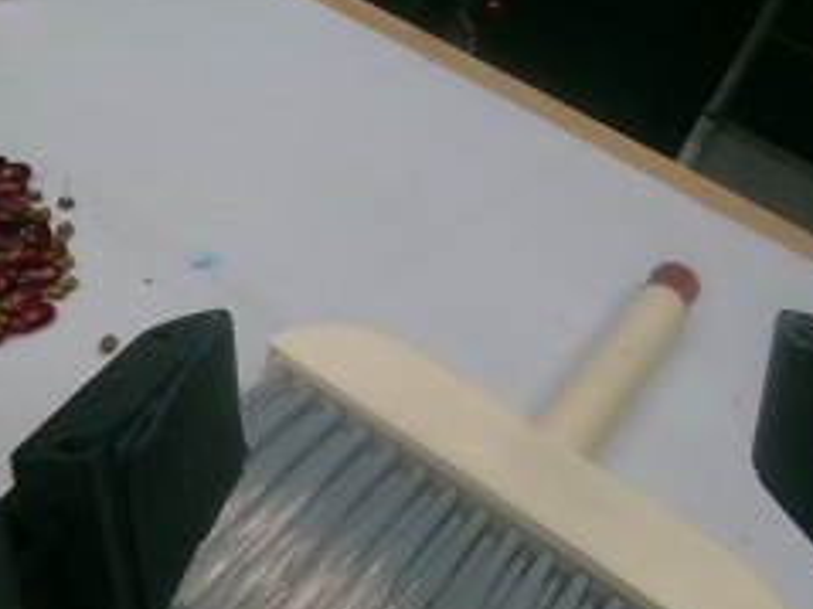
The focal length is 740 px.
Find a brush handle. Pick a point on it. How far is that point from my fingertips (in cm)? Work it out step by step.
Where the fingertips would meet: pixel (499, 376), depth ≈ 11.2 cm
Brush handle: pixel (603, 382), depth ≈ 25.6 cm
Ahead = object depth - fingertip depth = 25.6 - 11.2 = 14.4 cm
Right of the fingertips ≈ 4.7 cm
Down from the fingertips ≈ 1.1 cm
Straight-line distance = √(ahead² + right² + down²) = √(14.4² + 4.7² + 1.1²) = 15.2 cm
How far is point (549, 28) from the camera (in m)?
1.915
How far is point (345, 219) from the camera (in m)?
0.307
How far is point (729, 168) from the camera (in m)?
1.657
